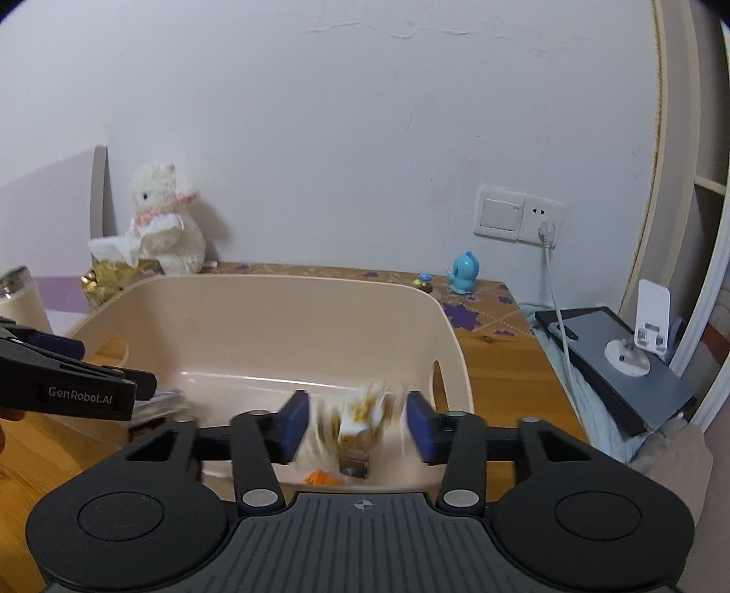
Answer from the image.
Q1. Give me the depth of the point at (556, 226). I need it in centimetres. Tell me briefly.
A1. Looks like 55.8 cm.

Q2. What's the length of the vector from the point at (262, 130) to the point at (496, 448) (centimetres)? Tell me briefly.
A2. ~60.8 cm

Q3. Measure how much further back the point at (624, 315) is relative to the point at (496, 448). I need it in centimetres. Tell me briefly.
A3. Roughly 53.2 cm farther from the camera.

Q4. Give me the range from the camera to the point at (501, 221). I need it in centimetres. Tell me briefly.
A4. It's 56.7 cm away.

